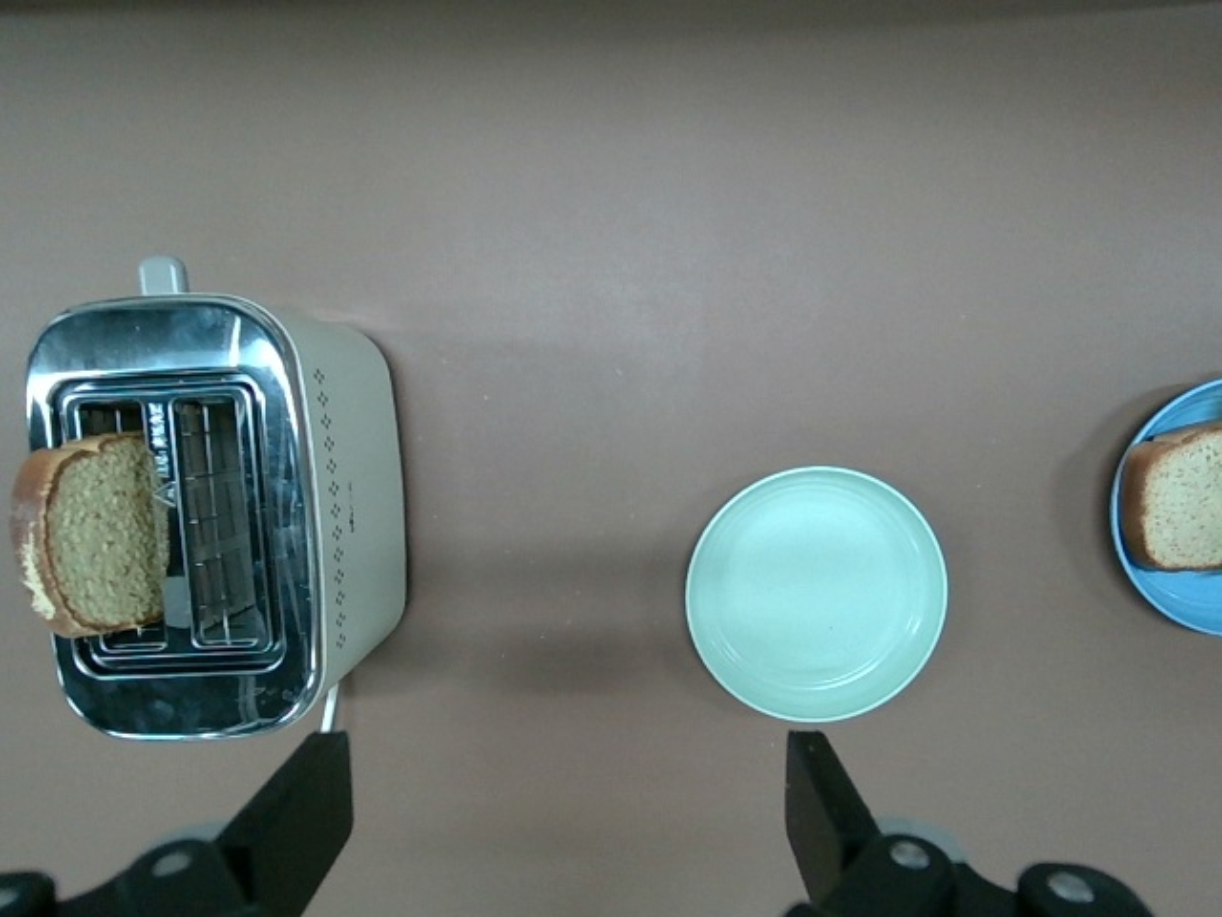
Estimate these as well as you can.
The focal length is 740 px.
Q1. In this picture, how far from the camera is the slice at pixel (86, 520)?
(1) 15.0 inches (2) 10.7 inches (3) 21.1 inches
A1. (1)

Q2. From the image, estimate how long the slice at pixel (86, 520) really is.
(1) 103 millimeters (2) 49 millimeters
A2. (1)

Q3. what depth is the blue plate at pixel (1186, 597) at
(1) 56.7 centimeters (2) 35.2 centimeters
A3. (1)

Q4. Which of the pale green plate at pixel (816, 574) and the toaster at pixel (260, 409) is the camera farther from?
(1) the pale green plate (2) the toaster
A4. (1)

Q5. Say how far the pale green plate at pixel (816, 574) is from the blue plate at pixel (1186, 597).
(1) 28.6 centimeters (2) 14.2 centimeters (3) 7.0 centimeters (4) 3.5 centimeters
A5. (1)

